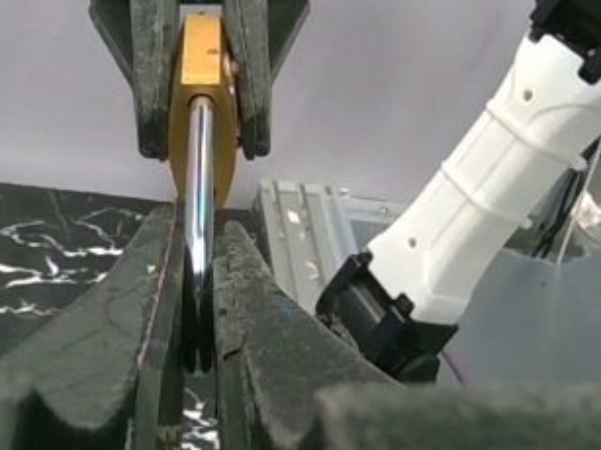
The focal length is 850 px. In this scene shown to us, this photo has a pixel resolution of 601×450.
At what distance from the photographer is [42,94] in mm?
760

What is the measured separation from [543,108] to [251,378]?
0.46 metres

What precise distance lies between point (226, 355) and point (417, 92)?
0.78 meters

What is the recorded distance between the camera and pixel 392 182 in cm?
91.1

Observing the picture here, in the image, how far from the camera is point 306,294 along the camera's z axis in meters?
0.78

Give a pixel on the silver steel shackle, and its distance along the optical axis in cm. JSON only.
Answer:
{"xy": [196, 180], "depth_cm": 13.8}

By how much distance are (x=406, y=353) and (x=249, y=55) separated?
0.44m

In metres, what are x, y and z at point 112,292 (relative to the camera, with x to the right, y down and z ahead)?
(-0.024, 0.008, 0.106)

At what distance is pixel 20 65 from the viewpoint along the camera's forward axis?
0.74 metres

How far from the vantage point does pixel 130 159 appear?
0.81 meters

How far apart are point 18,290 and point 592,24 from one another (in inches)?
18.83

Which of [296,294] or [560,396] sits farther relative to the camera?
[296,294]

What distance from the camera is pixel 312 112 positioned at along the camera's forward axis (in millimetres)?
840

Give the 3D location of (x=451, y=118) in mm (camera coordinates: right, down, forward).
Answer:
(150, -109, 866)

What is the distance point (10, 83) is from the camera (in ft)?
2.45

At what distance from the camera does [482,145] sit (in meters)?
0.53

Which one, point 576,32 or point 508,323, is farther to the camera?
point 508,323

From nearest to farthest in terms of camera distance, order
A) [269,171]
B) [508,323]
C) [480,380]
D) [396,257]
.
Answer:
1. [396,257]
2. [480,380]
3. [508,323]
4. [269,171]
